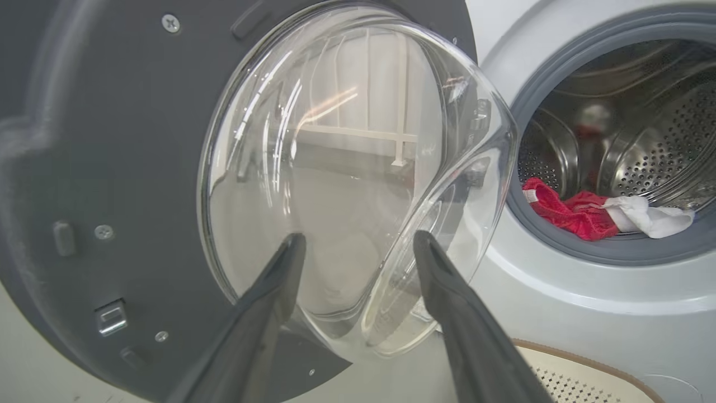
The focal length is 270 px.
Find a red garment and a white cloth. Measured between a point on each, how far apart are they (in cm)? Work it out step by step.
Red garment: pixel (578, 214), depth ≈ 46.2 cm
White cloth: pixel (660, 221), depth ≈ 39.9 cm
Difference across the image ≈ 8.6 cm
Depth difference = 46.2 - 39.9 = 6.3 cm
Straight-line distance = √(difference across the image² + depth difference²) = √(8.6² + 6.3²) = 10.7 cm
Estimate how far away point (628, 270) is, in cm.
40.3
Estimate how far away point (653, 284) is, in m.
0.39
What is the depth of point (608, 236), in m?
0.45
